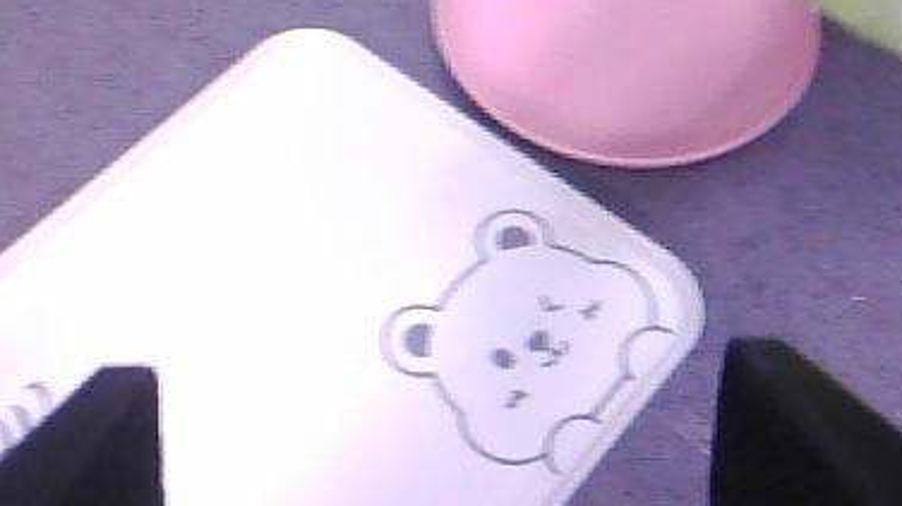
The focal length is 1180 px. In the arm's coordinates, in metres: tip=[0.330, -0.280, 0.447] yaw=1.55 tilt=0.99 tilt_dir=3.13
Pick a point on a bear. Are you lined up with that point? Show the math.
Bear: pixel (531, 344)
Spot straight below the gripper: below the image
Offset right in the image ≈ 0.047 m
Offset up in the image ≈ 0.179 m
Image right, in the arm's axes = (cos(yaw), sin(yaw)) = (cos(1.55), sin(1.55)) = (0.021, 1.000)
Image up, in the arm's axes = (-sin(yaw), cos(yaw)) = (-1.000, 0.021)
Move = offset right * image right + offset up * image up = 0.047 * (0.021, 1.000) + 0.179 * (-1.000, 0.021) = (-0.178, 0.051) m
Target = tip + move = (0.330, -0.280) + (-0.178, 0.051) = (0.152, -0.229) m
Distance to move = sqrt((-0.178)^2 + 0.051^2) = 0.185 m
Lined up (within 0.02 m)? 0.185 >= 0.02, so no
